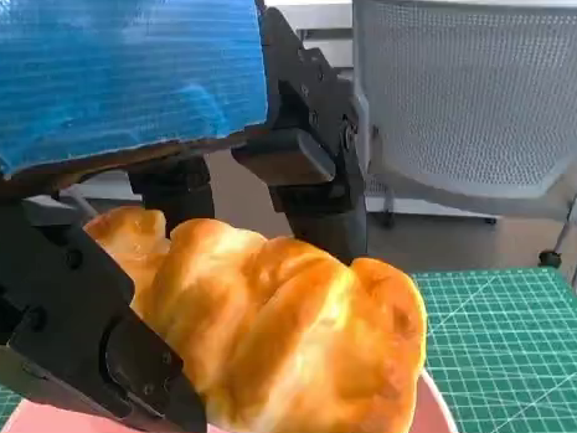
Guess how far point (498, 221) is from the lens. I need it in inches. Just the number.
62.1
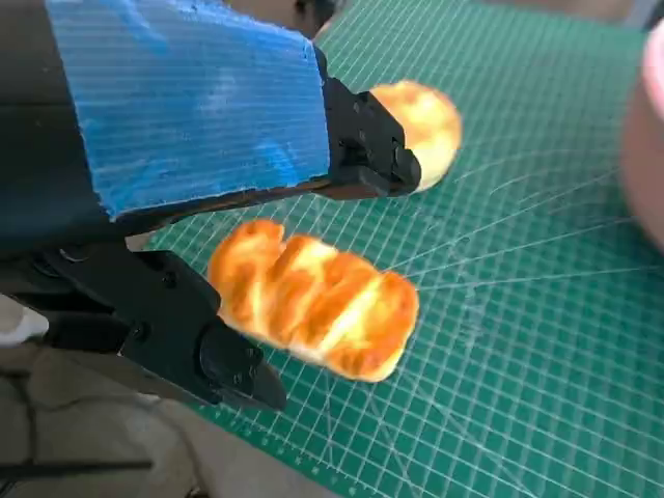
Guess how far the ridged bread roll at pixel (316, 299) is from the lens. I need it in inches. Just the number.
7.7
